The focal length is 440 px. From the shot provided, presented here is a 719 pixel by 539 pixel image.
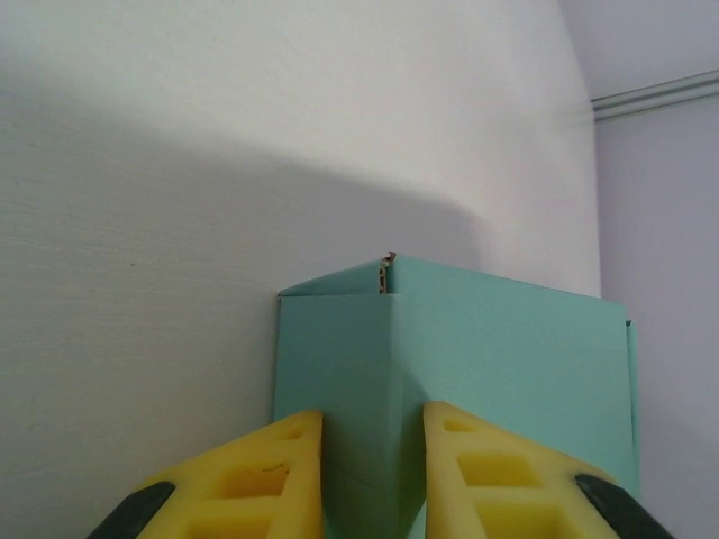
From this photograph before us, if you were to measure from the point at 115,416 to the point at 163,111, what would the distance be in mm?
62

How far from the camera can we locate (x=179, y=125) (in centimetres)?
9.6

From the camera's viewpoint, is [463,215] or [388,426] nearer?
[388,426]

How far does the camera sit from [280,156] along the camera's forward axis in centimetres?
12.2

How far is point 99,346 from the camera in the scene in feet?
0.266

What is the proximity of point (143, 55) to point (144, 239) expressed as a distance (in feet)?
0.125

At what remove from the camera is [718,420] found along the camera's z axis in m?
0.611

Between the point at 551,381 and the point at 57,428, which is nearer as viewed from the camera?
the point at 57,428

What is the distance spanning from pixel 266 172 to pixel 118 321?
5.4 centimetres

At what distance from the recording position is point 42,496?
0.073 m

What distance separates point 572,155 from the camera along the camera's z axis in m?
0.543

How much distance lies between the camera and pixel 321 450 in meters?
0.072

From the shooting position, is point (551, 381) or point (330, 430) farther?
point (551, 381)

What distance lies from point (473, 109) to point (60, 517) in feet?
0.835

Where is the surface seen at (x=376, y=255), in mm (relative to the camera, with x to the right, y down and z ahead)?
(8, -5, 162)

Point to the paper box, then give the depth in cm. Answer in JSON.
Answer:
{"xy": [506, 372], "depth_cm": 11.5}

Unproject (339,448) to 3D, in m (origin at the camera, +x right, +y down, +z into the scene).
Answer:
(-0.003, 0.032, 0.080)

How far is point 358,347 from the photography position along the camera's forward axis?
0.087 m
